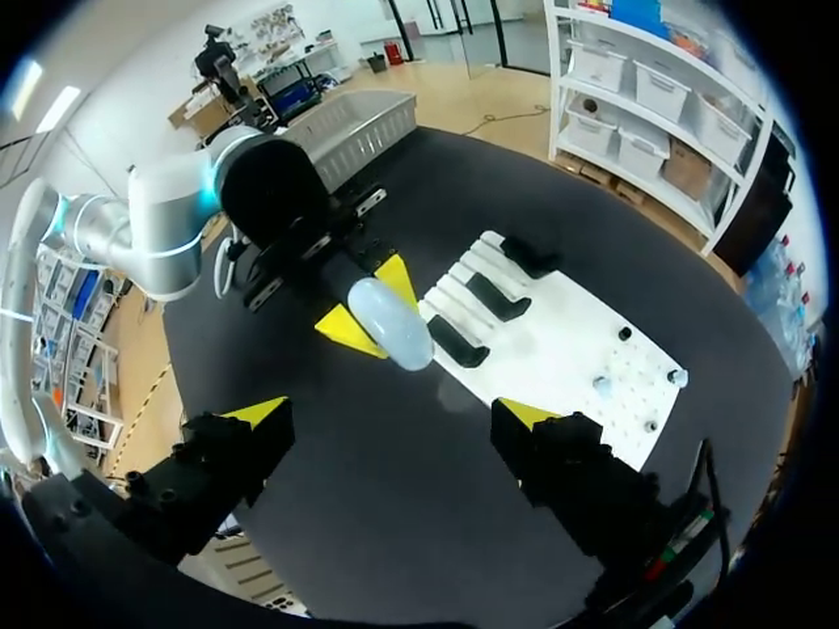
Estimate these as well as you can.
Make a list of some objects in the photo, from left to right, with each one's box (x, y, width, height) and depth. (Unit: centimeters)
1. cardboard box: [168, 77, 94, 62], 177.4 cm
2. gray plastic crate: [282, 90, 135, 103], 55.6 cm
3. white board: [420, 232, 262, 238], 22.8 cm
4. white storage bin: [568, 96, 48, 59], 98.0 cm

